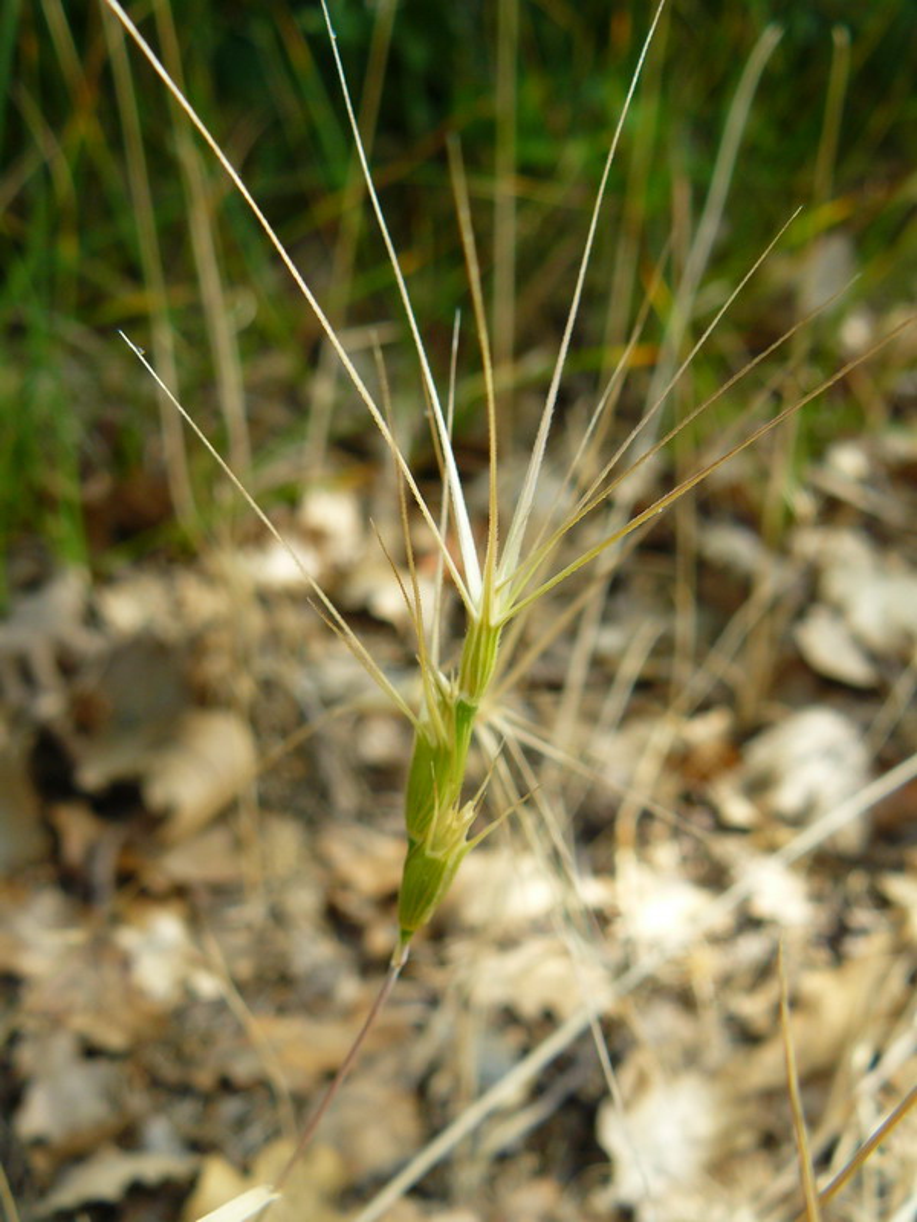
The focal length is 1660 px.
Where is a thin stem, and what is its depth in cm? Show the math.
Location: (346, 1065)
Endpoints: (278, 1190), (407, 949)
Span in pixels = sqrt((407 - 278)**2 + (1190 - 949)**2) = 273 px
Real span ~ 2.3 cm
Distance = focal length * real span / span in pixels = 1660 * 2.3 / 273 = 14.0 cm
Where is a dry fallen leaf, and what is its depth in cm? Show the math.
Location: (199, 770)
Endpoints: (162, 834), (236, 714)
Span in pixels = sqrt((236 - 162)**2 + (834 - 714)**2) = 141 px
Real span ~ 2.2 cm
Distance = focal length * real span / span in pixels = 1660 * 2.2 / 141 = 25.9 cm
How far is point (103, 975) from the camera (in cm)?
23.8
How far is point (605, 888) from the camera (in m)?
0.261
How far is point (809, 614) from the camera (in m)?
0.303
